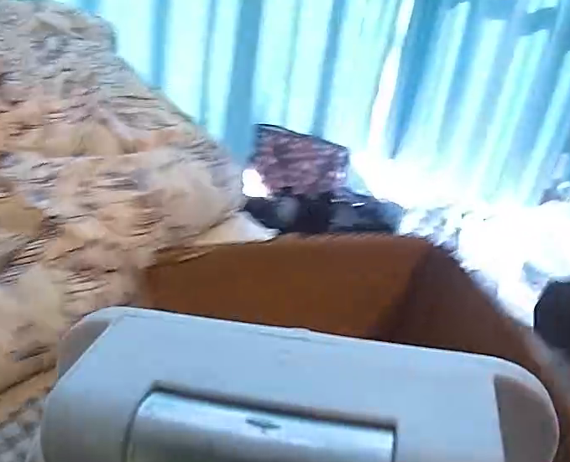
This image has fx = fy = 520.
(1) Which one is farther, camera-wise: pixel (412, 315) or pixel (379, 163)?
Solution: Pixel (379, 163) is the more distant one.
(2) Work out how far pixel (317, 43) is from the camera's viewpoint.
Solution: 1.84 metres from the camera.
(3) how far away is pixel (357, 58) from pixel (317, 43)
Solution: About 0.24 metres, straight-line.
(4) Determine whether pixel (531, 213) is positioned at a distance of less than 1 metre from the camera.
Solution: No.
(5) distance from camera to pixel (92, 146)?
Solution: It's roughly 0.52 metres from the lens.
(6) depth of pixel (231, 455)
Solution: 0.05 metres or so.
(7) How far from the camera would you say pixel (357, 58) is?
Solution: It's about 2.01 metres away.
